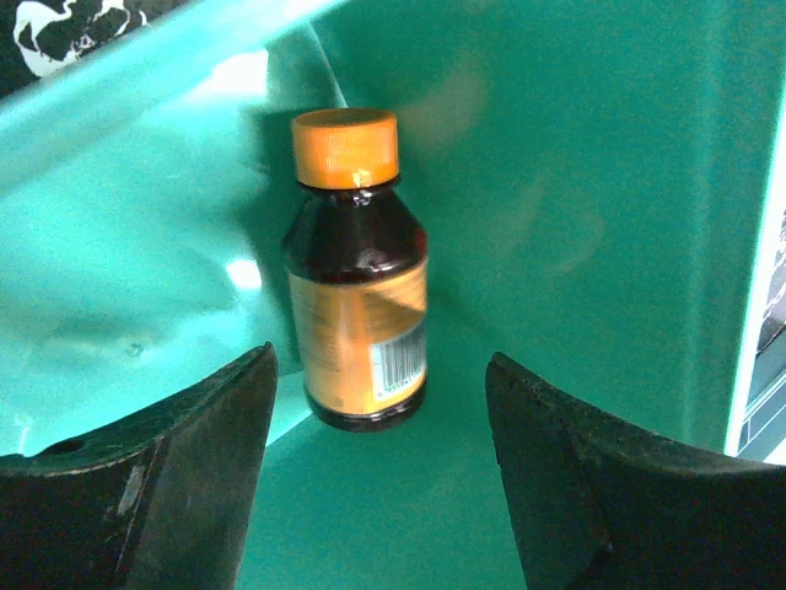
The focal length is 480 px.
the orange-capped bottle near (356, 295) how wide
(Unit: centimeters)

4.2 cm.

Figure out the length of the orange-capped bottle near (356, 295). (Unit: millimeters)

99 mm.

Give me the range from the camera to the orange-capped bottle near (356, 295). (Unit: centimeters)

13.9 cm.

